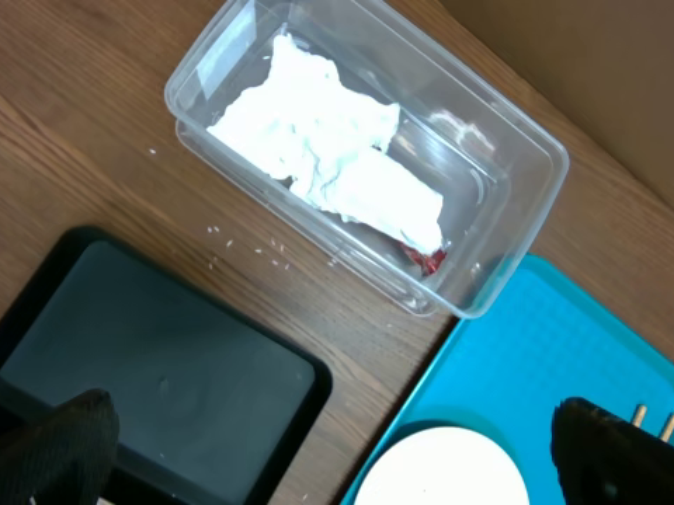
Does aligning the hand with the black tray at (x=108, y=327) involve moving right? no
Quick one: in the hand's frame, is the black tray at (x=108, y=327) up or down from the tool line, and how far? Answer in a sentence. The TCP, moving up or down in the gripper's own frame to center on the black tray at (x=108, y=327), needs to go 6.7 in down.
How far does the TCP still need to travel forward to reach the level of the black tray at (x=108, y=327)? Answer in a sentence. In the gripper's forward direction, the gap from the tips to the black tray at (x=108, y=327) measures 10.7 in.
